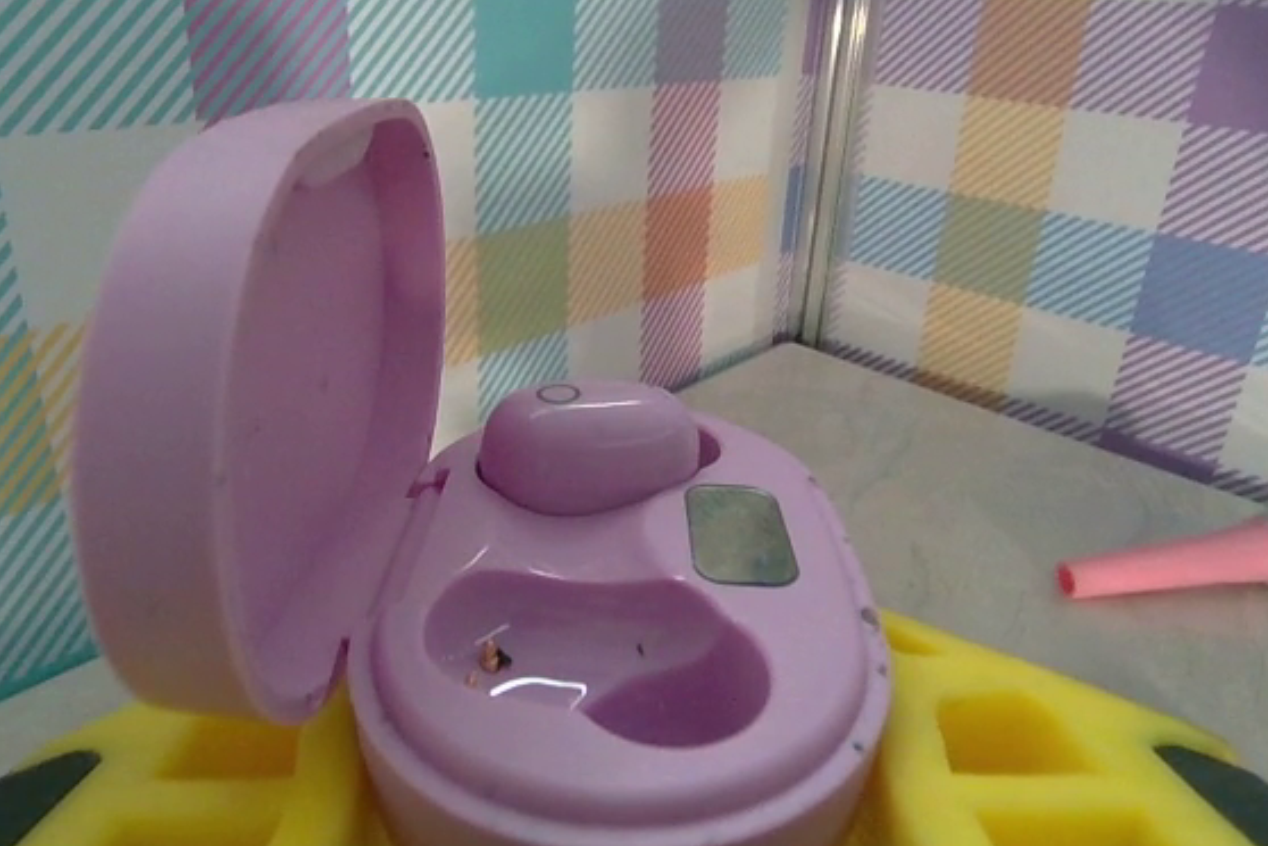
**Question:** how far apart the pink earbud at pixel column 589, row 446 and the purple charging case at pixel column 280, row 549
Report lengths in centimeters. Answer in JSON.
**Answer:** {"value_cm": 2.7}

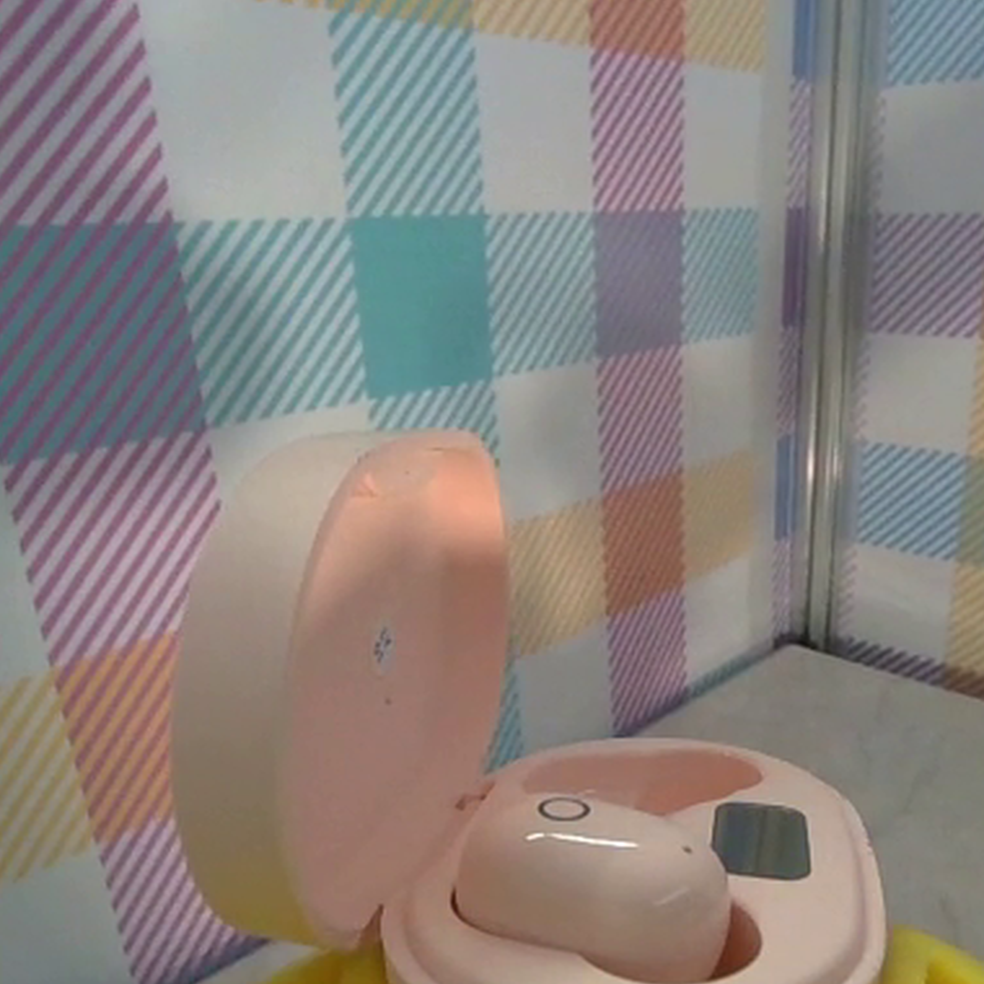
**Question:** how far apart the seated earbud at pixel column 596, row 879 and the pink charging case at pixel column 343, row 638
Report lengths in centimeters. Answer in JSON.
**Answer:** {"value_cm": 2.8}

